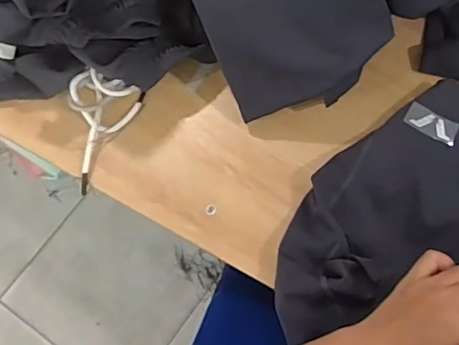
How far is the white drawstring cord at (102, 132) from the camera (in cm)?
52.7
